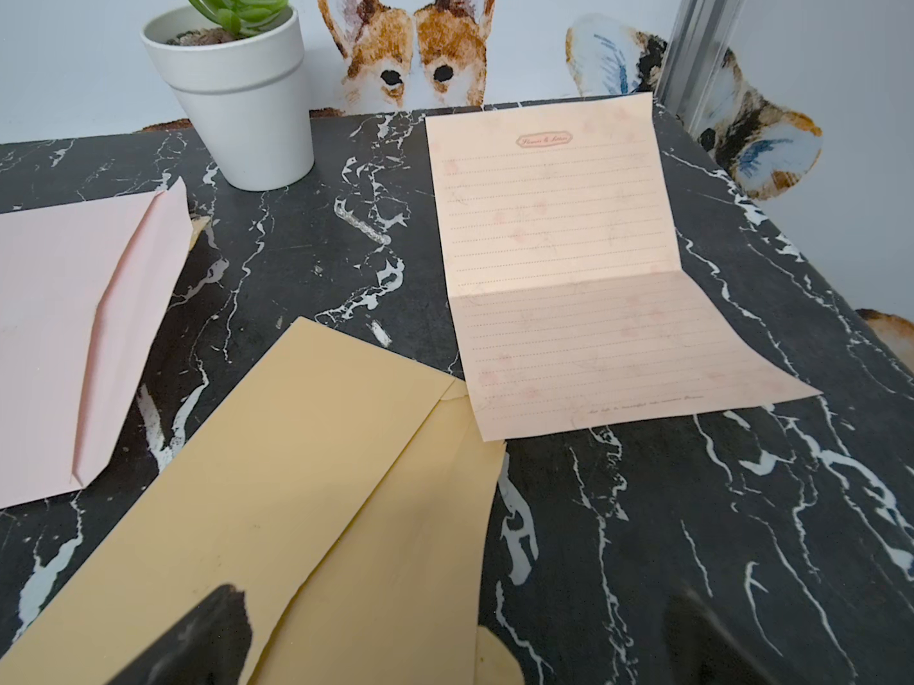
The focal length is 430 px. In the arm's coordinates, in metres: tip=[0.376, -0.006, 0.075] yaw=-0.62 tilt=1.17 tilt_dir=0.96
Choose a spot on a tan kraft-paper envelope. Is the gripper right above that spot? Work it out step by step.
Tan kraft-paper envelope: at (271, 501)
Spot straight below the gripper: (461, 653)
Gap right in the image ≈ -0.077 m
Gap up in the image ≈ 0.048 m
Image right, in the arm's axes = (cos(yaw), sin(yaw)) = (cos(-0.62), sin(-0.62)) = (0.814, -0.581)
Image up, in the arm's axes = (-sin(yaw), cos(yaw)) = (0.581, 0.814)
Move = gap right · image right + gap up · image up = -0.077 · (0.814, -0.581) + 0.048 · (0.581, 0.814) = (-0.035, 0.084) m
Target = tip + move = (0.376, -0.006) + (-0.035, 0.084) = (0.341, 0.078) m
Distance to move = √((-0.035)² + 0.084²) = 0.091 m
Lined up (within 0.02 m)? 0.091 ≥ 0.02, so no
